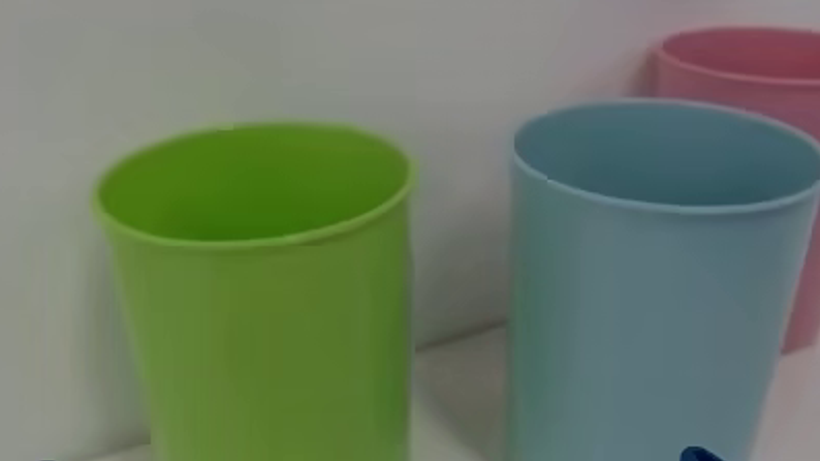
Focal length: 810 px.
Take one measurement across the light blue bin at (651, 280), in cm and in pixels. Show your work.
True size ≈ 14.6 cm
Edges: (513, 281), (776, 360)
Size in pixels = √((776 − 513)² + (360 − 281)²) = 275 px
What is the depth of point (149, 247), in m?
0.361
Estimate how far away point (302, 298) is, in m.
0.372
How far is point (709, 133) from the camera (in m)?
0.490
